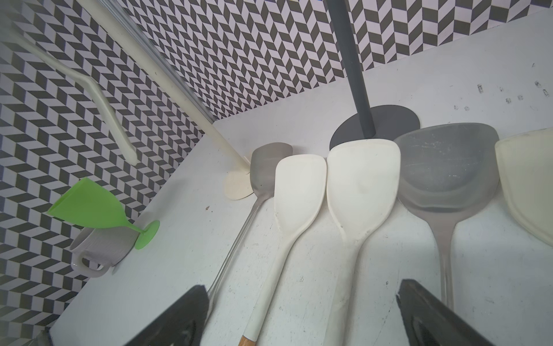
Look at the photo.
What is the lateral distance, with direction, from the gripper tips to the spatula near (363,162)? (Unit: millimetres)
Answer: 89 mm right
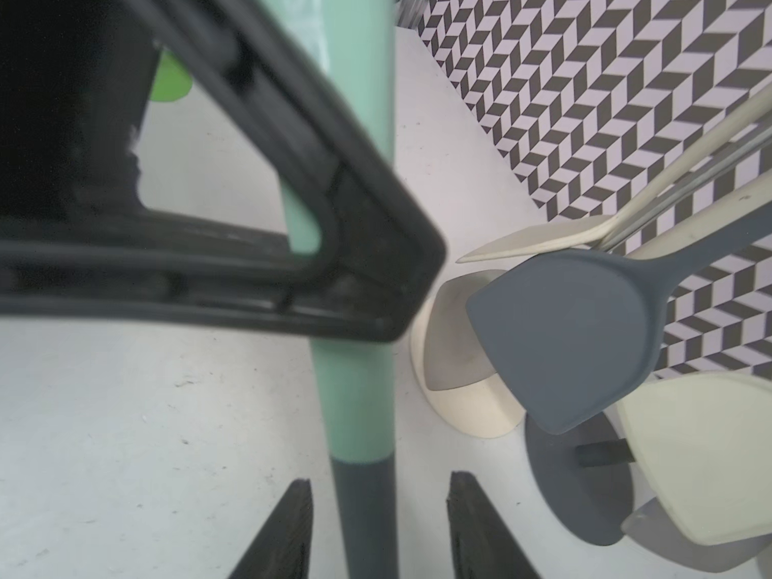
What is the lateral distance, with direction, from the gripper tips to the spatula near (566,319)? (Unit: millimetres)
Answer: 113 mm right
